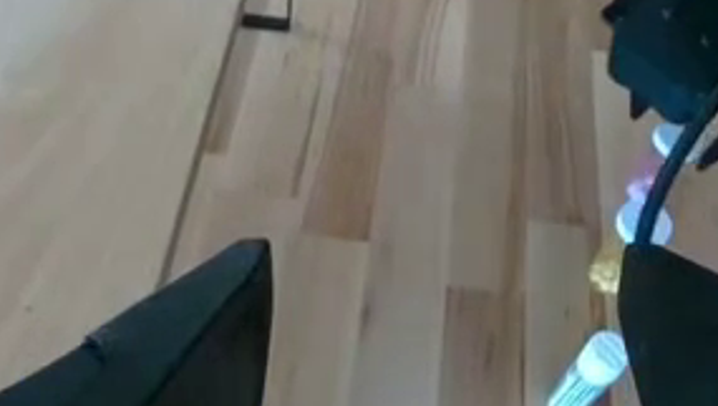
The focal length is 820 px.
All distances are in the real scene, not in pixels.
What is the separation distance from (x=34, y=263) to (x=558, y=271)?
11.11 inches

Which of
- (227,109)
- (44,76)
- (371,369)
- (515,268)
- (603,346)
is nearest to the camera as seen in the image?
(44,76)

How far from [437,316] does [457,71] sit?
0.174 m

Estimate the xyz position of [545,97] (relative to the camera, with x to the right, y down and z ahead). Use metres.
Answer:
(0.121, -0.069, 0.520)

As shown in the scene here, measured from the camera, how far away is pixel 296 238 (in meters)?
0.454

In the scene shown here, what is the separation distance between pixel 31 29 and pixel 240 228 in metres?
0.168

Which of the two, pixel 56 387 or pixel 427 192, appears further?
pixel 427 192

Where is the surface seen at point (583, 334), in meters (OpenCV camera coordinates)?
(0.119, 0.069, 0.434)

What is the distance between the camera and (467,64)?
53.3 cm

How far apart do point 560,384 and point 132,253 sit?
0.738 feet

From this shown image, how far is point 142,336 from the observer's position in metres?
0.077

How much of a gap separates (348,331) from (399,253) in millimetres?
54

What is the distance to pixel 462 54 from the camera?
537mm

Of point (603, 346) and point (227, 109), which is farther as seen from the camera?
point (227, 109)

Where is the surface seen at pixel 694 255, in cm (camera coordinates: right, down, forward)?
(19.2, 3.0, 46.3)

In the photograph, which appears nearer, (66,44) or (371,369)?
(66,44)

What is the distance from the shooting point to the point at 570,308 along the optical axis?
44.1 centimetres

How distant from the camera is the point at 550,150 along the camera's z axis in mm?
498

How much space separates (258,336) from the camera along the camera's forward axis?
3.78 inches

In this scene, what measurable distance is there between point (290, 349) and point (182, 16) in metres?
0.177

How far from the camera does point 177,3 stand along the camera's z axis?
0.339 metres

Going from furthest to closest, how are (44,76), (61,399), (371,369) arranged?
(371,369), (44,76), (61,399)

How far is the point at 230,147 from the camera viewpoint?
484 millimetres
